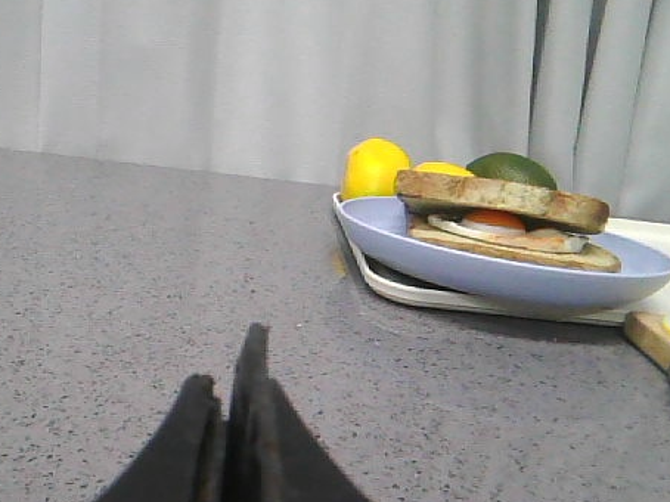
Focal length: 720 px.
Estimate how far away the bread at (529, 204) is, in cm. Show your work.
Actual span ≈ 13.8 cm
Opposite edges: (397, 189), (608, 213)
Span in pixels = √((608 − 397)² + (213 − 189)²) = 212 px
Depth = focal length × actual span ÷ span in pixels = 720 × 13.8 ÷ 212 = 46.9 cm
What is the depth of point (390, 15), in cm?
73.0
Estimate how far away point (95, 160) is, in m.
0.781
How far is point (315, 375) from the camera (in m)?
0.360
